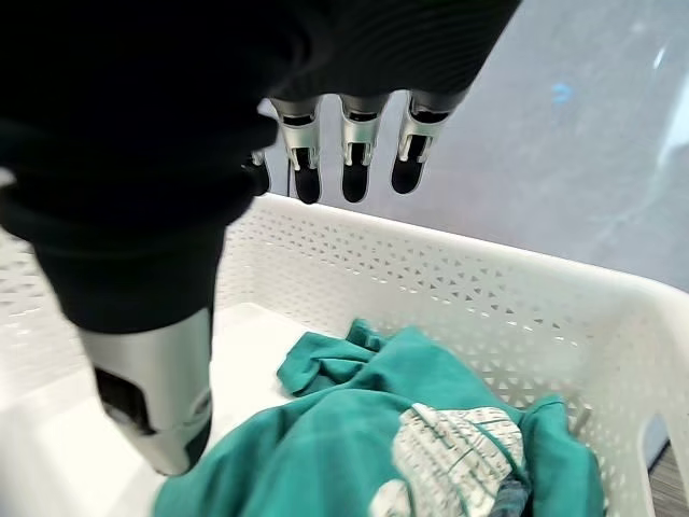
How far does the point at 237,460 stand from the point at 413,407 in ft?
0.30

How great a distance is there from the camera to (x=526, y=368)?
0.25 m

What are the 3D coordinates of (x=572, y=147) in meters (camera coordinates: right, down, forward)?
(0.292, -0.152, 0.408)

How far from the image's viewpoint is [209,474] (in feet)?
0.53

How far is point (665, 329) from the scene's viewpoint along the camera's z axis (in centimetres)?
16.4

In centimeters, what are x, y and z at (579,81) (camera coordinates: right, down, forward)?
(28.9, -22.2, 39.1)

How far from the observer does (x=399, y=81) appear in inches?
3.35

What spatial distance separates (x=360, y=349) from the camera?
11.70 inches

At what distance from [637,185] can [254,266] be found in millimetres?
444

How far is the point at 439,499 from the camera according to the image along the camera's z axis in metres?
0.15

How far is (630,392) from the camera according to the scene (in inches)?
7.02

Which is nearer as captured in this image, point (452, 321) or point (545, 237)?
point (452, 321)

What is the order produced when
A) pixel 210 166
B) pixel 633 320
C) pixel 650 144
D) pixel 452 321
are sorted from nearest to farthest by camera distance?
pixel 210 166
pixel 633 320
pixel 452 321
pixel 650 144

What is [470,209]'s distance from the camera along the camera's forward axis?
0.48m

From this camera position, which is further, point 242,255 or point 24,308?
point 242,255

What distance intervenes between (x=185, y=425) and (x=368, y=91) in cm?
9.5

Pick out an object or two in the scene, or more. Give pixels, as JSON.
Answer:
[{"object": "green laundry", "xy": [408, 431]}]

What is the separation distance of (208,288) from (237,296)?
33.3 cm
